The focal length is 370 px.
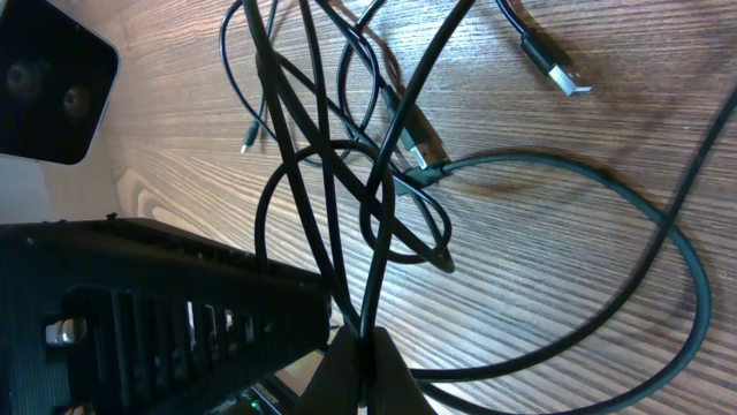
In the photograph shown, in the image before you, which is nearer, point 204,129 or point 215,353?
point 215,353

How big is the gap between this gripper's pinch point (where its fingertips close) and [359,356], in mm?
14

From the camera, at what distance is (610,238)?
0.489 feet

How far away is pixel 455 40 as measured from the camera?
0.569 feet

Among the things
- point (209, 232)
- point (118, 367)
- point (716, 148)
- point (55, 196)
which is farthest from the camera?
point (55, 196)

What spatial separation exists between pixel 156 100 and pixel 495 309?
18.03 inches

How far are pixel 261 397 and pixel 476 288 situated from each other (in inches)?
11.76

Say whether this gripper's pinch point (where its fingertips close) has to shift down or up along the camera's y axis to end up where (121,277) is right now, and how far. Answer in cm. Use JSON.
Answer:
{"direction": "up", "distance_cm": 1.8}

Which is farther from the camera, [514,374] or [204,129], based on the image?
[204,129]

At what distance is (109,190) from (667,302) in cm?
84.1

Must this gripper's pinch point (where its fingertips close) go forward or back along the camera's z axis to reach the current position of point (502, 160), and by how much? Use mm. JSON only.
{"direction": "forward", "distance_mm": 77}

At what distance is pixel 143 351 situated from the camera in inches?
3.61

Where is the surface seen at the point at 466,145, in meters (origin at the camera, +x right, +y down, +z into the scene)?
(0.050, -0.030, 0.183)

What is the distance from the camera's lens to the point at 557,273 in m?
0.168

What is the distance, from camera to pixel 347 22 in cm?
21.4

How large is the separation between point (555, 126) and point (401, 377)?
0.130 meters

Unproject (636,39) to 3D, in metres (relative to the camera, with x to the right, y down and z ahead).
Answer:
(0.094, -0.058, 0.128)

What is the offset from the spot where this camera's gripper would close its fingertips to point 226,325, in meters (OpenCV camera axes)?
(-0.035, -0.004, 0.001)

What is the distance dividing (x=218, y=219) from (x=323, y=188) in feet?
0.648

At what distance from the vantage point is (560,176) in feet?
0.514

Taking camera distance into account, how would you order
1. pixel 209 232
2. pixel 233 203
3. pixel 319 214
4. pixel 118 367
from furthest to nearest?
pixel 209 232
pixel 233 203
pixel 319 214
pixel 118 367

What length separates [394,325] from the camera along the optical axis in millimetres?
253

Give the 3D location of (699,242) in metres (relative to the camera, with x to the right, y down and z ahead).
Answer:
(0.118, 0.013, 0.130)

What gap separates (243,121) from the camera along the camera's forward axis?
324 mm

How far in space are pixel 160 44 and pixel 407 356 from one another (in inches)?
16.05

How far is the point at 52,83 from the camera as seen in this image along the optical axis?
0.110 m
